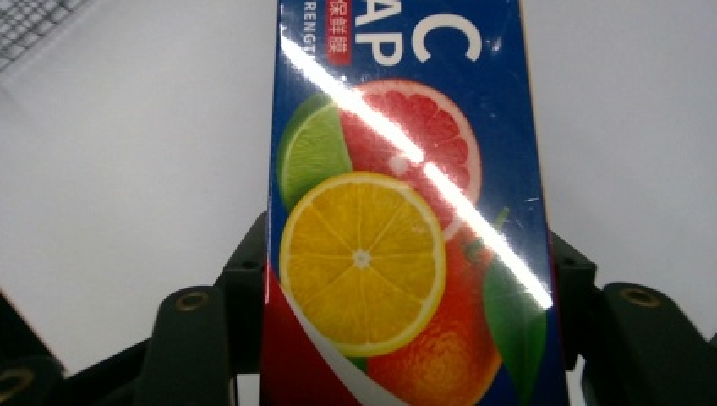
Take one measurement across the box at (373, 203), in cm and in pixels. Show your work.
Actual size ≈ 5.1 cm
Edges: (269, 203), (543, 203)
Size in the image = 543 − 269 = 274 px
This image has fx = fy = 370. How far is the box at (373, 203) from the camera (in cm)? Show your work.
Depth = focal length × actual size / size in the image = 370 × 5.1 / 274 = 6.9 cm
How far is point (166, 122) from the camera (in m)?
0.250
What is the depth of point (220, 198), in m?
0.243
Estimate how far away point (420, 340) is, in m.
0.064
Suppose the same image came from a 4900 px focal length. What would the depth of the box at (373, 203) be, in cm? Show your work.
Depth = focal length × actual size / size in the image = 4900 × 5.1 / 274 = 91.2 cm
